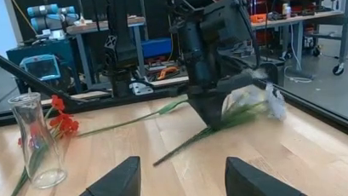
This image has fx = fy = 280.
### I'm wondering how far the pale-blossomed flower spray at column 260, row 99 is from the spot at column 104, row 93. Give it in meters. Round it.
0.44 m

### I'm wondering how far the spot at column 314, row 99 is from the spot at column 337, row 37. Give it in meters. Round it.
1.07 m

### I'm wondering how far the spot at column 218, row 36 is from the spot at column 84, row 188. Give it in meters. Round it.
0.32 m

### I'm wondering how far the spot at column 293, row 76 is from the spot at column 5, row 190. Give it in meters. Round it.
3.82 m

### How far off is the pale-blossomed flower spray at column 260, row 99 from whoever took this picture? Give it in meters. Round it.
0.61 m

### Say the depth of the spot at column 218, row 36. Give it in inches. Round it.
18 in

